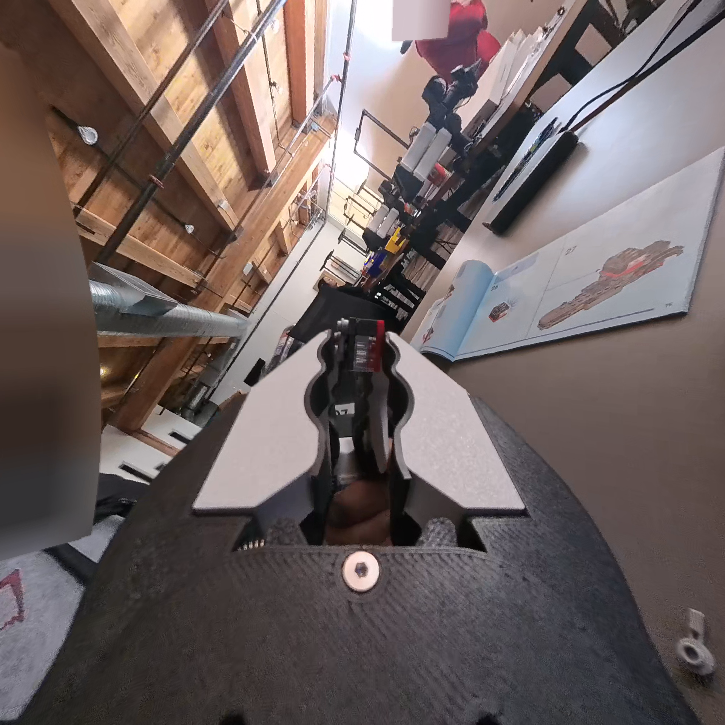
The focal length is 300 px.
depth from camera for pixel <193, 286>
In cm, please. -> About 482.2cm.
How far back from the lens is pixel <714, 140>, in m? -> About 0.194m.
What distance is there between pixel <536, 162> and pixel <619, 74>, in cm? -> About 14.1cm.
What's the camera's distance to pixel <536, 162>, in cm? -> About 39.4cm.
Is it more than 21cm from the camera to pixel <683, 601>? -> No.
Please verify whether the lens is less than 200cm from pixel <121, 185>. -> No.
